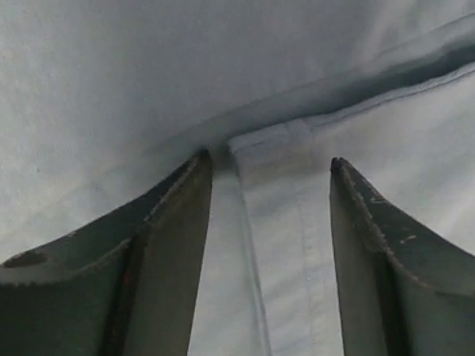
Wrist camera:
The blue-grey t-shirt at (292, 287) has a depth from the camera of 19.3 centimetres.
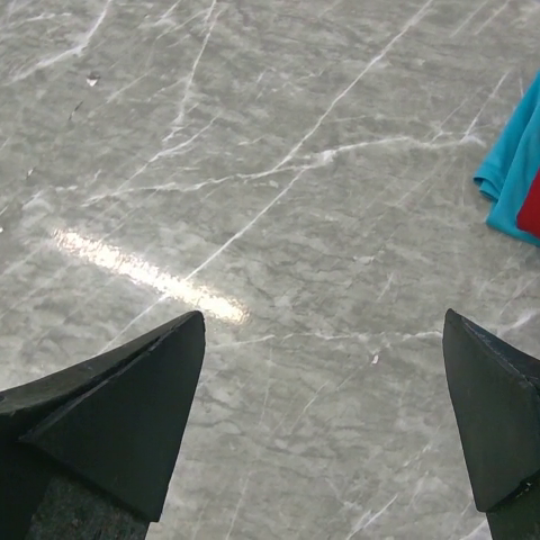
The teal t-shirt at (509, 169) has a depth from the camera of 39.2 centimetres.
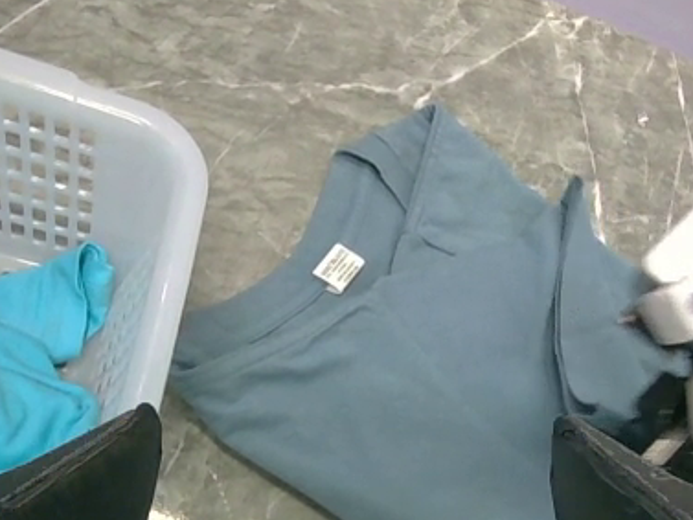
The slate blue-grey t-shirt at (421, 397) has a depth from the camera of 41.0 centimetres.
